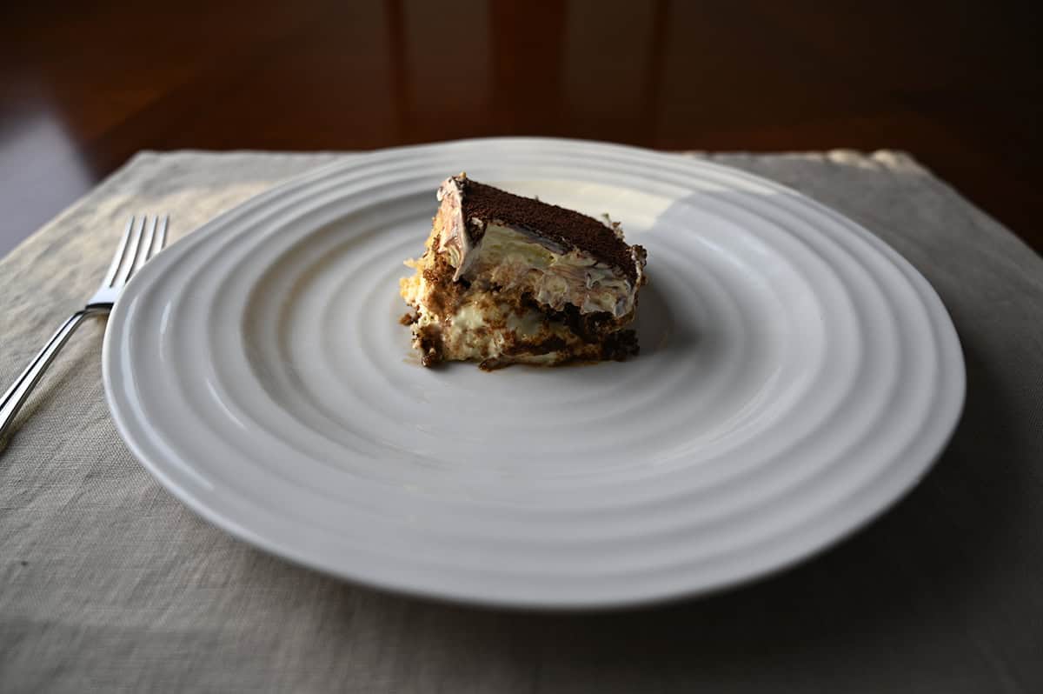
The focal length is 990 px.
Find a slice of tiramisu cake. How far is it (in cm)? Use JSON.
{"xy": [521, 282], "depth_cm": 35.1}
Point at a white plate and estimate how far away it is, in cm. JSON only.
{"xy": [536, 452], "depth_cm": 29.6}
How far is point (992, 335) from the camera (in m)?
0.348
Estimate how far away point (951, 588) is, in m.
0.258
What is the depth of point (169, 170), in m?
0.460
